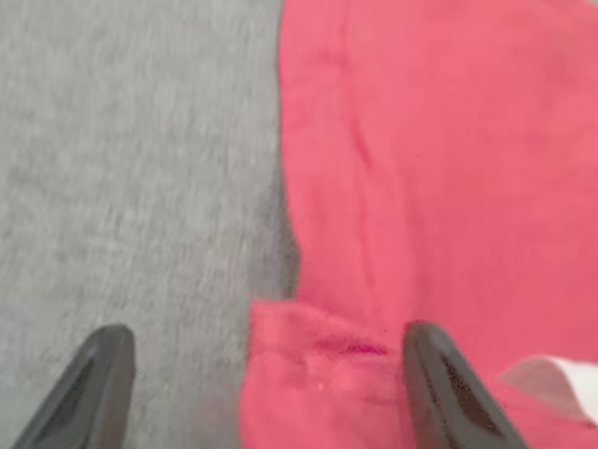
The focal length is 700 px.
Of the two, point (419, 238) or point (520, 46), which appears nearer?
point (419, 238)

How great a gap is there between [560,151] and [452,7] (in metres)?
0.051

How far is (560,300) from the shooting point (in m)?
0.154

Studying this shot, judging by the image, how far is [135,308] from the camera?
118 mm

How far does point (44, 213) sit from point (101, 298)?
0.020 metres

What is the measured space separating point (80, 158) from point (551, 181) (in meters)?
0.114

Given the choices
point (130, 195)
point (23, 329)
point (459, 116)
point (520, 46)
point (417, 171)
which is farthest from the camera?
point (520, 46)

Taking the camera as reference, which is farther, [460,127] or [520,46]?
[520,46]

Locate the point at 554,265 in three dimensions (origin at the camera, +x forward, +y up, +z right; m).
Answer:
(0.160, -0.010, 0.058)

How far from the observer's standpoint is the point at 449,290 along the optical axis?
0.141 meters

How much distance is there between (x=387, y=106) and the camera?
0.166 m

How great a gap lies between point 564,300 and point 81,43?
0.393ft

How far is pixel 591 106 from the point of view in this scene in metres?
0.208

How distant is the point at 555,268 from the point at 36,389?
11.4 centimetres

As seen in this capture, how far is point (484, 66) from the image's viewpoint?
0.195 m

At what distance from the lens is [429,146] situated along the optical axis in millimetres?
162

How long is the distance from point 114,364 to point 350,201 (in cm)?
6.2

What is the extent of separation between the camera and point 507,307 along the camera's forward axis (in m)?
0.147

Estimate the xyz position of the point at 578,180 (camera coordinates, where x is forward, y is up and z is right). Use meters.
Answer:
(0.183, 0.011, 0.071)

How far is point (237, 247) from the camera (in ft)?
0.440

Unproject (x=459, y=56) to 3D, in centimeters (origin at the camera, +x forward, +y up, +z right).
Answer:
(19.2, 4.4, 4.2)

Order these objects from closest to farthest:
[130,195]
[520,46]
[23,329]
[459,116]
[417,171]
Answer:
[23,329]
[130,195]
[417,171]
[459,116]
[520,46]

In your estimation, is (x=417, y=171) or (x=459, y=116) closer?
(x=417, y=171)
